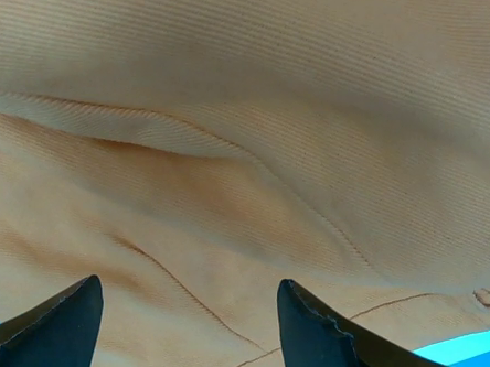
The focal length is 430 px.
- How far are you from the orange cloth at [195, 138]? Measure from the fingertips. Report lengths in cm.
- roughly 5.1 cm
